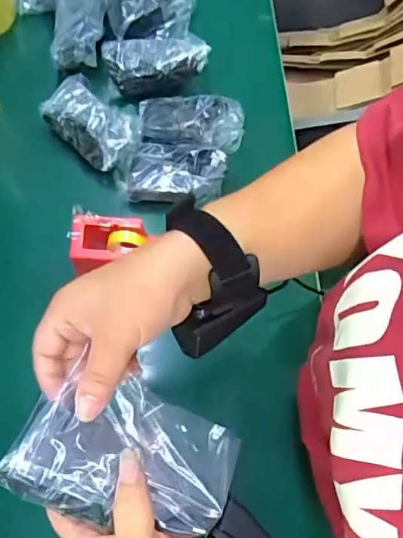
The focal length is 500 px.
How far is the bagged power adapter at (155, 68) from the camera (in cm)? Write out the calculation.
Opposite edges: (102, 60), (211, 51)
Real span: about 13.5 cm
Span in the image = sqrt((211 - 102)^2 + (60 - 51)^2) = 109 px
Depth = focal length * real span / span in the image = 500 * 13.5 / 109 = 61.9 cm
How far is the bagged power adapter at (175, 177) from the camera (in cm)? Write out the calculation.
Opposite edges: (125, 174), (225, 177)
Real span: about 11.5 cm
Span in the image = sqrt((225 - 125)^2 + (177 - 174)^2) = 100 px
Depth = focal length * real span / span in the image = 500 * 11.5 / 100 = 57.5 cm
